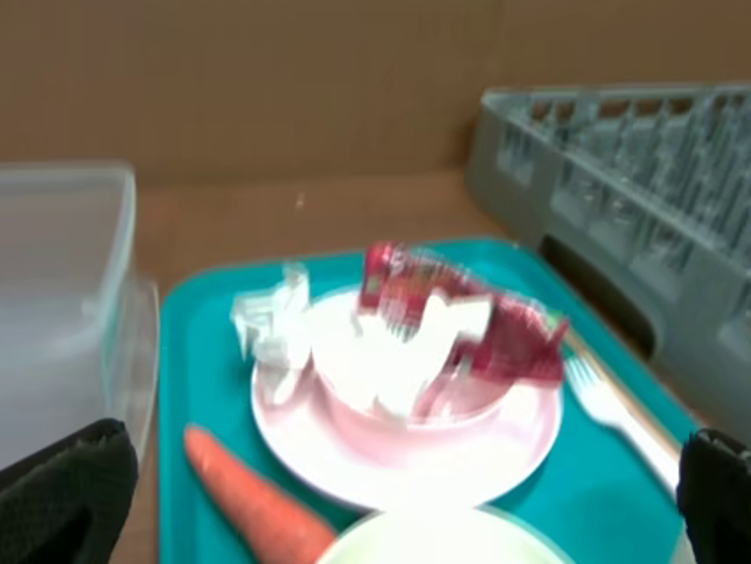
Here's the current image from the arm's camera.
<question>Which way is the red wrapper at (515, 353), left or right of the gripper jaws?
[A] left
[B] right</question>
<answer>[B]</answer>
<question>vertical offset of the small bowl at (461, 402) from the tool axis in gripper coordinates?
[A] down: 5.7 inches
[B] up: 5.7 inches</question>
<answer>[A]</answer>
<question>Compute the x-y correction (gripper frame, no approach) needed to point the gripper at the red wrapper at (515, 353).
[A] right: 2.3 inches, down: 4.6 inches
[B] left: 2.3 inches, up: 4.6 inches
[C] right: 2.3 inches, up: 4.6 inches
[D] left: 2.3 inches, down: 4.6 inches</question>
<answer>[A]</answer>
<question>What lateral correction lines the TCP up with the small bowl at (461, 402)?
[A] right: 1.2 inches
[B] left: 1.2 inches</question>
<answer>[A]</answer>
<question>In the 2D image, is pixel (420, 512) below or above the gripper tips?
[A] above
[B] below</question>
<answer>[B]</answer>
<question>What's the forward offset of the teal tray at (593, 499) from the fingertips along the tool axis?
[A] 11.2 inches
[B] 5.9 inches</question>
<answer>[B]</answer>
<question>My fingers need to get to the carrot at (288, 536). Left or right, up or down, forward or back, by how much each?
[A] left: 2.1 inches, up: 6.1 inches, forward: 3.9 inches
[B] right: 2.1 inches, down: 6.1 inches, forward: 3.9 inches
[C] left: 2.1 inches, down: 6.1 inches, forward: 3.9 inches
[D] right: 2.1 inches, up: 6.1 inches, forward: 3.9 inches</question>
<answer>[C]</answer>
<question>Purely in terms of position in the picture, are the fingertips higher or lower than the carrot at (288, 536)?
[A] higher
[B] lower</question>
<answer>[A]</answer>
